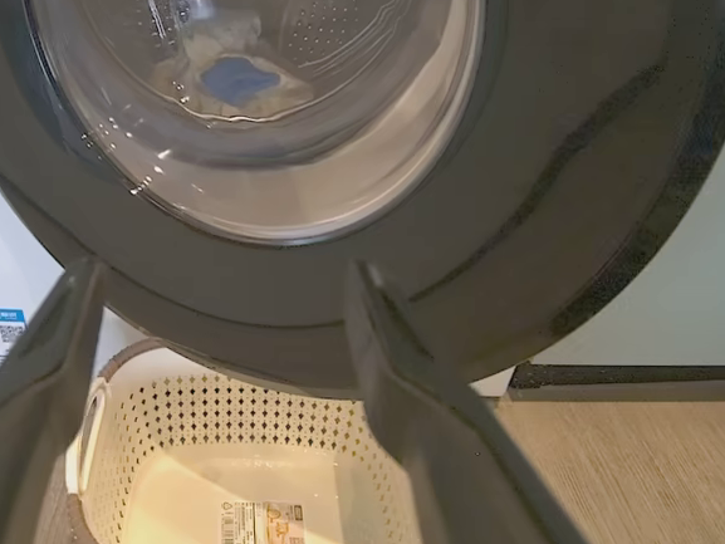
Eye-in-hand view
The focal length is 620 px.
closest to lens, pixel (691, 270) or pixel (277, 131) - pixel (277, 131)
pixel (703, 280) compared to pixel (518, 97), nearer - pixel (518, 97)
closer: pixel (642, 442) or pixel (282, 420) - pixel (282, 420)
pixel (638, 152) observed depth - 24.9 cm
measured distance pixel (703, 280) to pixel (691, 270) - 2.1 cm
